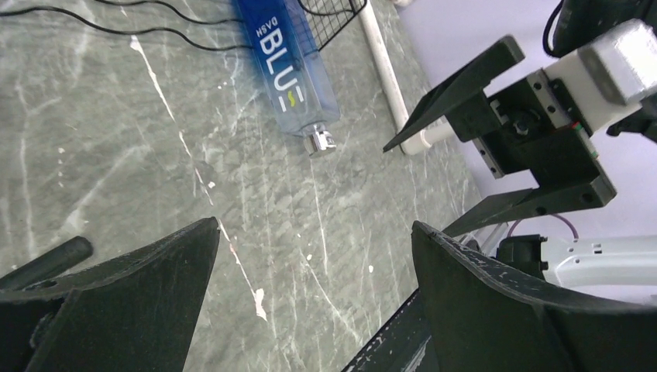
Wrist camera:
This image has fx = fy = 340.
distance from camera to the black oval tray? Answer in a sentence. This image doesn't seem to have a black oval tray in it.
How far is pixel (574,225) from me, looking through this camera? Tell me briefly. Maybe 0.714 metres.
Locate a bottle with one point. (290,70)
